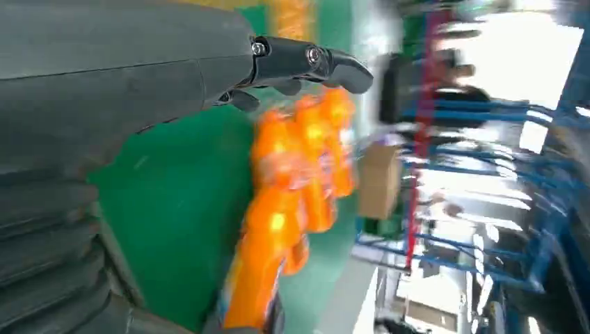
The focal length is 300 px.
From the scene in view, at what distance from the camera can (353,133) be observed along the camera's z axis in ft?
3.104

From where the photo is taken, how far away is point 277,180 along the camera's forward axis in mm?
417

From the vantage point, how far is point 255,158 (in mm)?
438

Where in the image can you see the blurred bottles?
(292,181)

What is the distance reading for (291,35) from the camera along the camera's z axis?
0.518 metres
